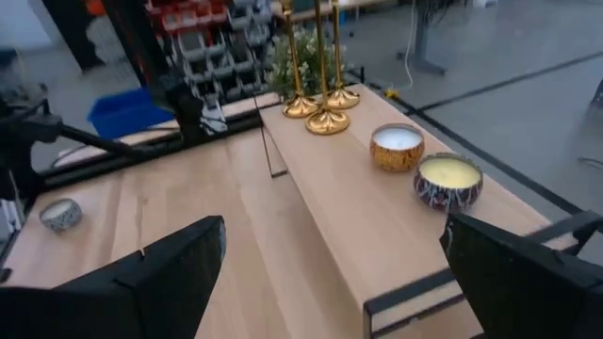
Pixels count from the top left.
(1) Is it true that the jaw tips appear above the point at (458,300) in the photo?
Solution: Yes.
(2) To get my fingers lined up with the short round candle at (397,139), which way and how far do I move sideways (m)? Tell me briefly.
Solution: Should be 0.096 metres to the right.
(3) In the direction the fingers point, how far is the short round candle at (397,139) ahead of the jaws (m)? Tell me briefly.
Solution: 0.246 metres from the fingertips.
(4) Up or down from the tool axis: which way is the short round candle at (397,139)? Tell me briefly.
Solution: You'd move down.
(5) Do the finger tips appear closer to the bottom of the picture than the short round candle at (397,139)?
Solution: Yes.
